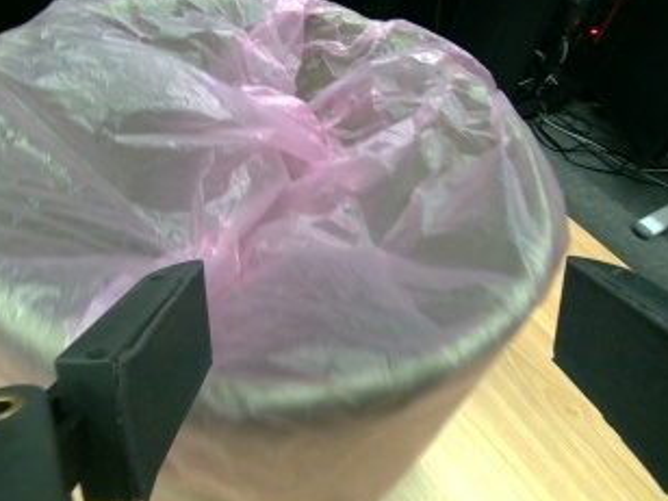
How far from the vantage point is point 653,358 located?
69 mm

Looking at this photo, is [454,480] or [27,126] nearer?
[27,126]

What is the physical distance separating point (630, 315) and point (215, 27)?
0.676 feet

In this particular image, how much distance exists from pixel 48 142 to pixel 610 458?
0.375 metres

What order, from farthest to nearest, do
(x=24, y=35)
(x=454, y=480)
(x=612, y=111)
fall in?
(x=612, y=111), (x=454, y=480), (x=24, y=35)

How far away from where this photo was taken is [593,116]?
6.231 ft

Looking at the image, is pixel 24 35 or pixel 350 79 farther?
pixel 350 79

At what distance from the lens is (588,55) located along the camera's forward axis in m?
1.762

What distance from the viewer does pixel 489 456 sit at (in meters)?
0.308

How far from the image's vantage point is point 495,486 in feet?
0.969

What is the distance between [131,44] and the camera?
18.7 centimetres

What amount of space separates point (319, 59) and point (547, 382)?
282mm

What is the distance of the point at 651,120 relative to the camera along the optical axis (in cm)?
150.9

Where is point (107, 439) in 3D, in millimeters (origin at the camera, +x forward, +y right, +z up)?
(63, -30, -25)

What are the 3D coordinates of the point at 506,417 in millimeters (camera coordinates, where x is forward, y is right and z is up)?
(328, 121, -117)

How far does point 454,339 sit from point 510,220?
0.048 meters

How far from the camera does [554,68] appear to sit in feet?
5.578

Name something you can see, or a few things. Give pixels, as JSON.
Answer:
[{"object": "pink liner", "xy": [317, 204]}]
